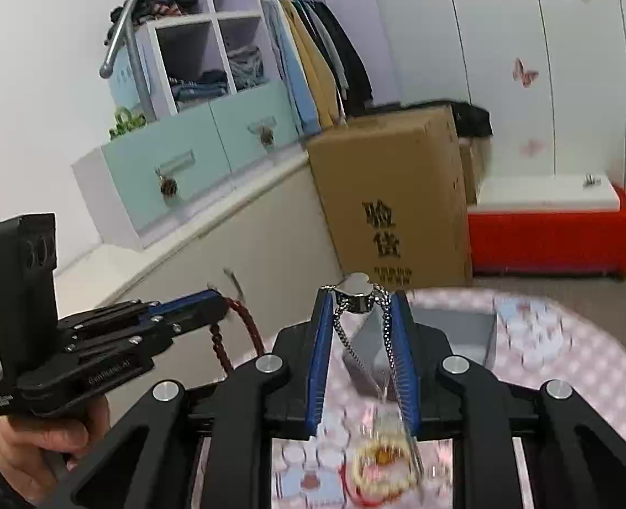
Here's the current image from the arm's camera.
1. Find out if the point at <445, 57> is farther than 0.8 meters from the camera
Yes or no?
yes
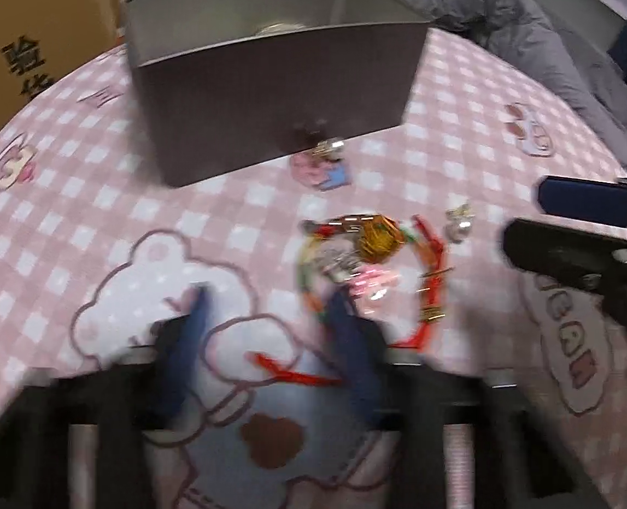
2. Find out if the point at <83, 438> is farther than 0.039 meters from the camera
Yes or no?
yes
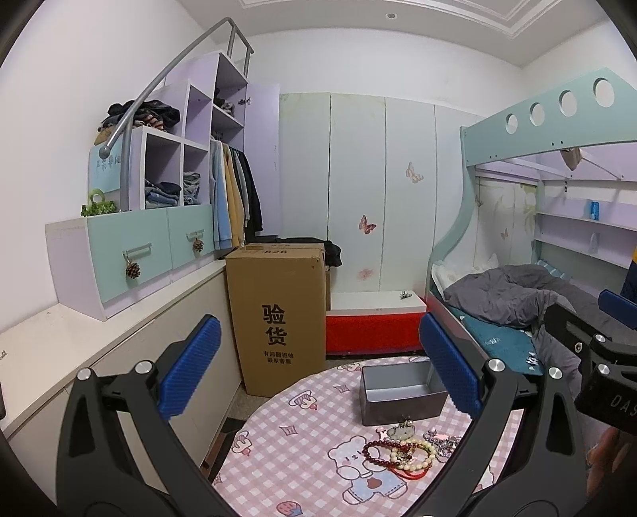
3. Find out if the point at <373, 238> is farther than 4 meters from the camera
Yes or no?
no
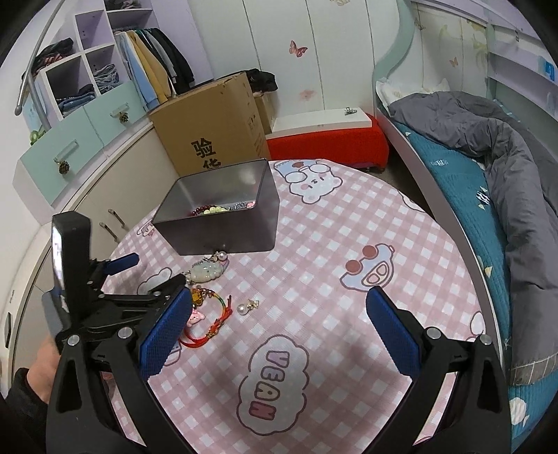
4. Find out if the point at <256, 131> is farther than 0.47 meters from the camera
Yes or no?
yes
